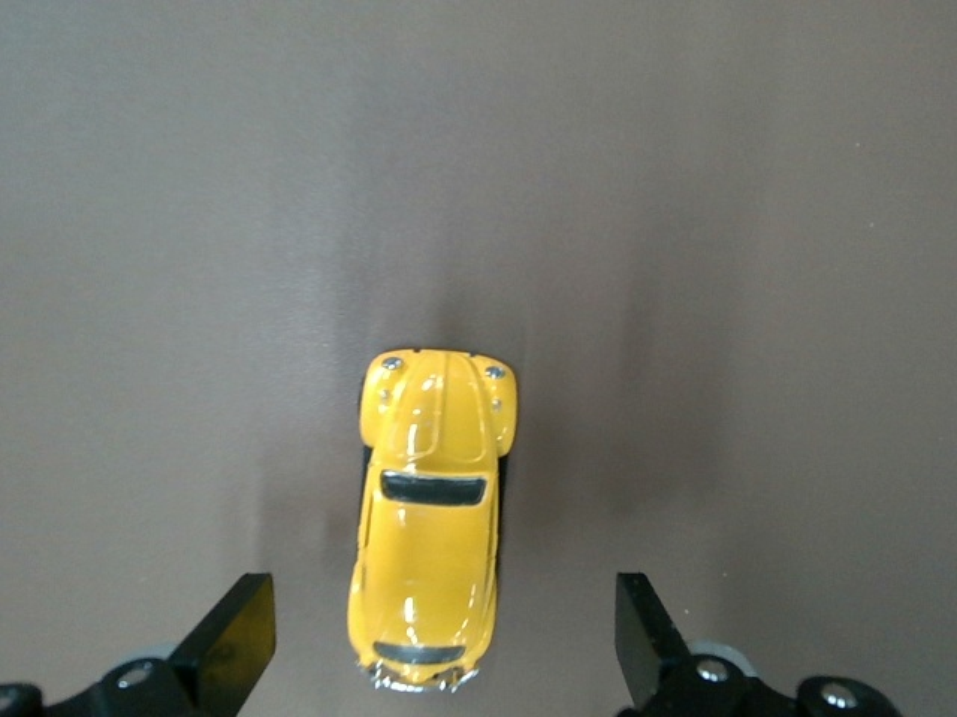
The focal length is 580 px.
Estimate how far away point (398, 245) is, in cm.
18.6
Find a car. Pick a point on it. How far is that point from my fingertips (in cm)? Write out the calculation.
Where the fingertips would meet: pixel (446, 583), depth ≈ 16.4 cm
Car: pixel (437, 407), depth ≈ 16.8 cm
Ahead = object depth - fingertip depth = 16.8 - 16.4 = 0.4 cm
Right of the fingertips ≈ -0.3 cm
Down from the fingertips ≈ -5.0 cm
Total distance = √(ahead² + right² + down²) = √(0.4² + (-0.3)² + (-5.0)²) = 5.0 cm
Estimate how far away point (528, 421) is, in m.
0.19
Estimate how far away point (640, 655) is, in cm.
12.4
